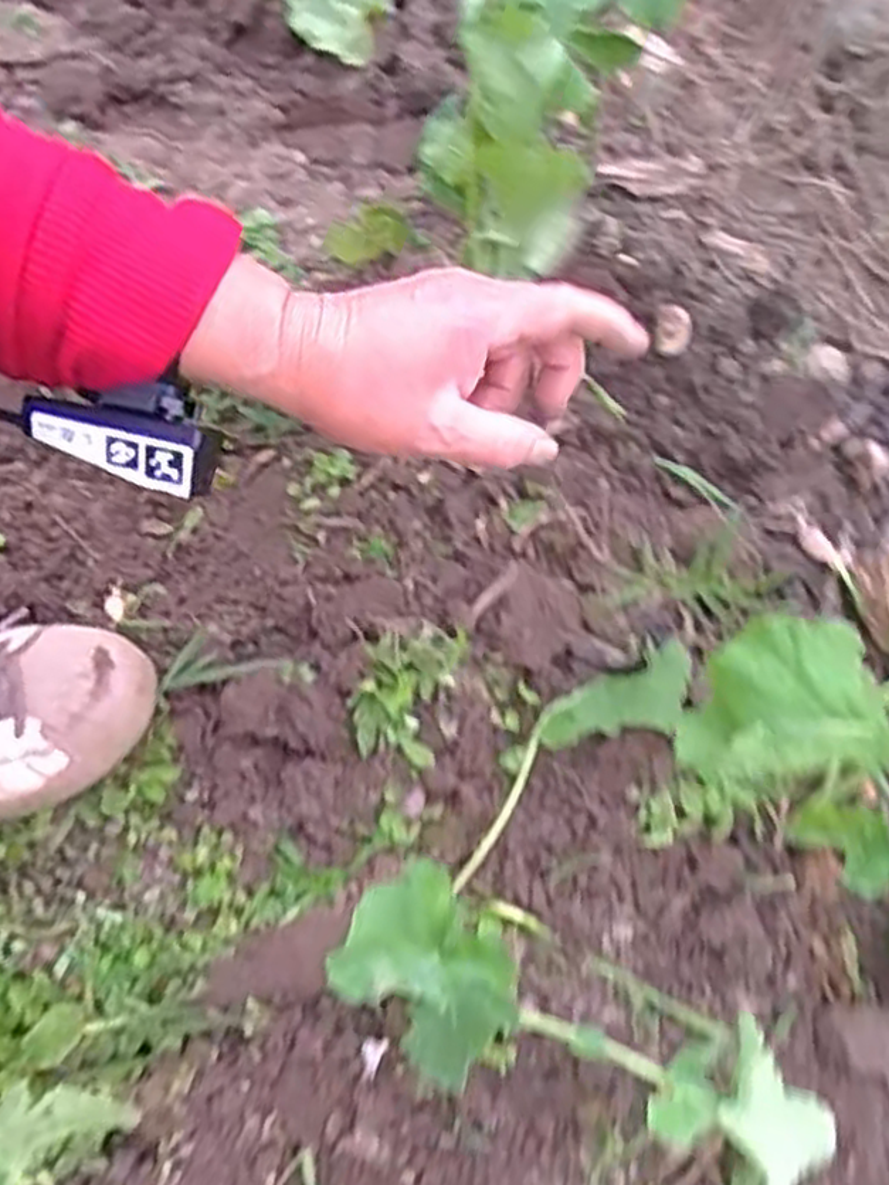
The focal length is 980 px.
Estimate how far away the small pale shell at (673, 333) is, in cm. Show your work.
Opposite edges: (672, 303), (672, 357)
True size ~ 3.9 cm
Apparent size = 357 - 303 = 54 px
Depth = focal length * true size / apparent size = 980 * 3.9 / 54 = 70.8 cm
